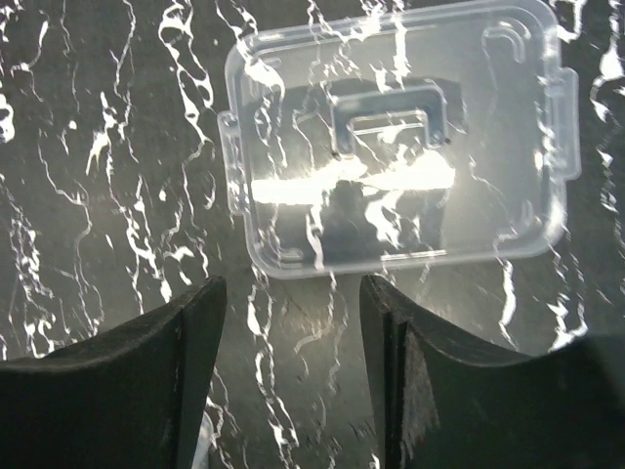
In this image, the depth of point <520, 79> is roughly 27.1 centimeters.
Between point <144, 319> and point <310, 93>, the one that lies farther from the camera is point <310, 93>.
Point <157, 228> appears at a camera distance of 30.6 centimeters.
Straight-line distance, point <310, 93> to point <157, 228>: 15.9 centimeters.
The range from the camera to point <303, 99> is 28.5 centimeters.
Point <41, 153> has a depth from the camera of 30.6 centimeters.
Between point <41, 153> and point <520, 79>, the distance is 37.1 centimeters.
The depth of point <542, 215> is 28.1 centimeters.
